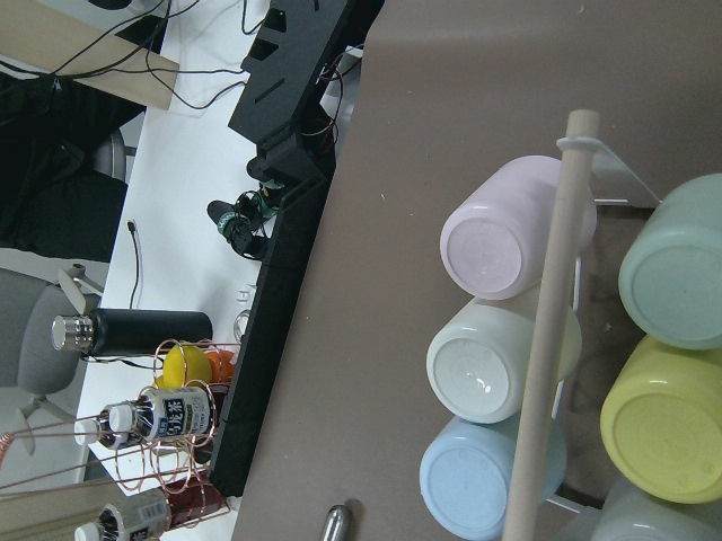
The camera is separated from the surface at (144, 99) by 0.987 m.
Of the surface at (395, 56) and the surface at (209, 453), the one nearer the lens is the surface at (395, 56).
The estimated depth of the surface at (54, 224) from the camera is 1.187 m.
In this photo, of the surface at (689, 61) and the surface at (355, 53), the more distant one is the surface at (355, 53).
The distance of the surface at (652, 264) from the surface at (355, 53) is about 0.536 m.
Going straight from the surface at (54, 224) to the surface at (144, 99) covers 0.412 m.
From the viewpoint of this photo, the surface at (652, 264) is 0.229 m away.
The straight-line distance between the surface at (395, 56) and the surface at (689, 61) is 0.269 m.
